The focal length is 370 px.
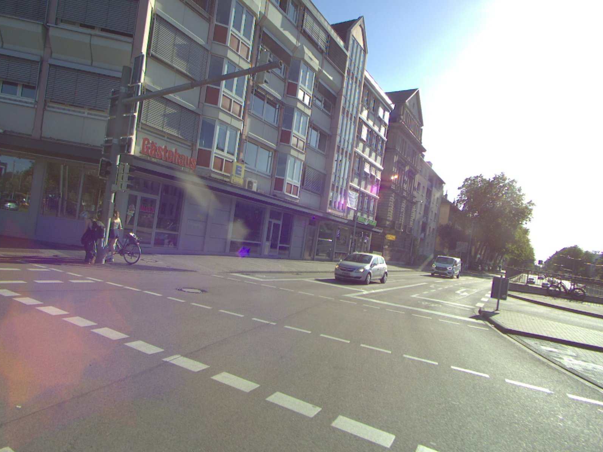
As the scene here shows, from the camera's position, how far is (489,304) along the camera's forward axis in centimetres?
1622

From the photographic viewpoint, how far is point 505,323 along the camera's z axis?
34.9 ft

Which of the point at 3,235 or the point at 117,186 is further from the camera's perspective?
the point at 3,235

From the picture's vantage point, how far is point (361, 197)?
36789 mm

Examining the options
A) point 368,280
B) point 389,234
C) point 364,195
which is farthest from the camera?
point 389,234

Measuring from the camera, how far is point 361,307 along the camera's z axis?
34.5ft

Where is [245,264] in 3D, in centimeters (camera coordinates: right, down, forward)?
(-275, 185, 1816)

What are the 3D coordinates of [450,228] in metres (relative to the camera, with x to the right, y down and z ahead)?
(29.32, 0.50, 75.42)

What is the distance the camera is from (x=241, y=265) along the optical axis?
17.6m

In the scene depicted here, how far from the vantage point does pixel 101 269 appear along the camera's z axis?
10.4 meters

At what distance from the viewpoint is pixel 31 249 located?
11.9 meters

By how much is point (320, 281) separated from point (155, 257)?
7.18 m

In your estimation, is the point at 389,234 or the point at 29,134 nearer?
the point at 29,134

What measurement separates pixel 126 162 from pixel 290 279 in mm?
7891

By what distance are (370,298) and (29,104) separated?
14.6 meters

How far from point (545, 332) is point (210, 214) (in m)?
14.8

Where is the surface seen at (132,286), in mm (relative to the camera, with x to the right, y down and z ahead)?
(-3963, 1366, 8455)

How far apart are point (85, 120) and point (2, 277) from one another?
8850 millimetres

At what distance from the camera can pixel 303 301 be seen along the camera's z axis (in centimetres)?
1014

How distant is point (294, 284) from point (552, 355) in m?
8.40

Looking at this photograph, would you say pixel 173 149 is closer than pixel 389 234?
Yes

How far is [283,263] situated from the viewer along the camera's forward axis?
73.1 ft

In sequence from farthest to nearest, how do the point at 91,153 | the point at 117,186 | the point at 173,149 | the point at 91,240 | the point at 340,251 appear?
the point at 340,251 > the point at 173,149 > the point at 91,153 > the point at 117,186 > the point at 91,240
